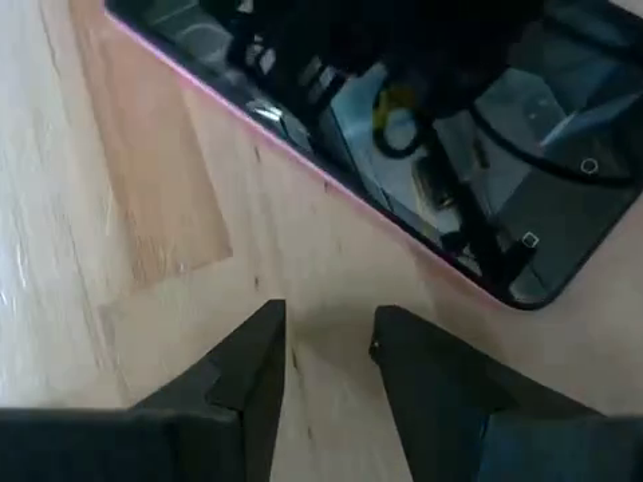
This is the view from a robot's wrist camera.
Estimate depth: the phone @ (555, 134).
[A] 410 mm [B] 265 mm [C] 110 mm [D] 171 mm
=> C
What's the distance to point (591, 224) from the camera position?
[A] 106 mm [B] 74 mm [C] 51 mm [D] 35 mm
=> A
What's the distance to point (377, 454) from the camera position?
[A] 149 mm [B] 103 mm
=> B
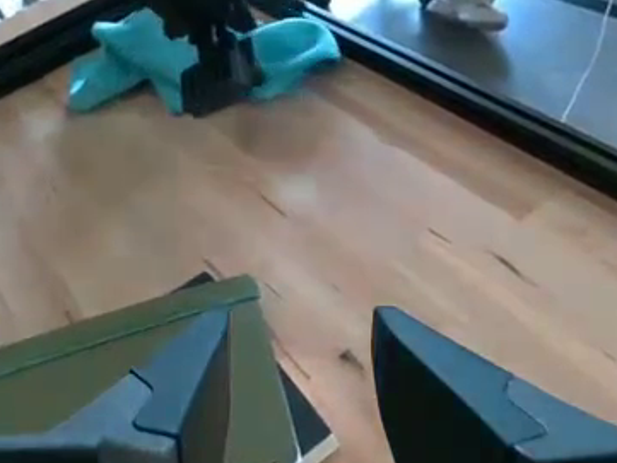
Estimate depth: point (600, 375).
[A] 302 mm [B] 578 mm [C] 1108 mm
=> A
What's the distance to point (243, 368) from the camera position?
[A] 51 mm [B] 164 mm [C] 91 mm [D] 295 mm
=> D
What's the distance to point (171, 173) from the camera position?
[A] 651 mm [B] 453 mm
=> B
